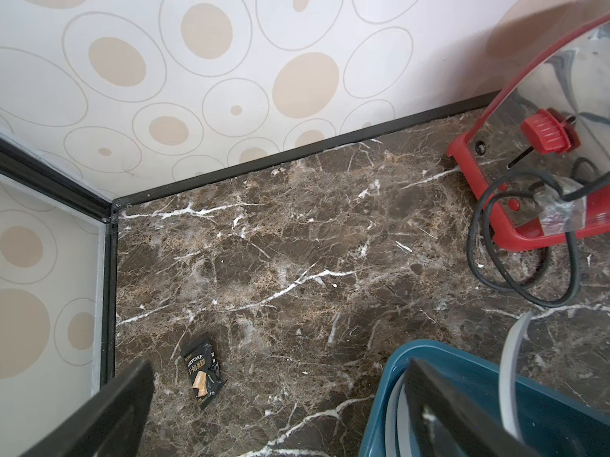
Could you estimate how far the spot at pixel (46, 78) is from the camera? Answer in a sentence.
The distance from the camera to the spot at pixel (46, 78) is 27.1 centimetres.
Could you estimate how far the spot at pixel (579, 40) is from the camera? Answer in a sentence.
The distance from the camera to the spot at pixel (579, 40) is 27.3 centimetres.
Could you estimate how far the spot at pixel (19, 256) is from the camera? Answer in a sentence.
The distance from the camera to the spot at pixel (19, 256) is 32.6 centimetres.
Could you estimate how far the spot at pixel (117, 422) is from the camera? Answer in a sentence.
The distance from the camera to the spot at pixel (117, 422) is 6.9 centimetres.
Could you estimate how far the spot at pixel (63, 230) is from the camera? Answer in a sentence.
The distance from the camera to the spot at pixel (63, 230) is 40.4 centimetres.
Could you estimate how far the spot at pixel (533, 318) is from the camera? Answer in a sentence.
The distance from the camera to the spot at pixel (533, 318) is 36.9 centimetres.
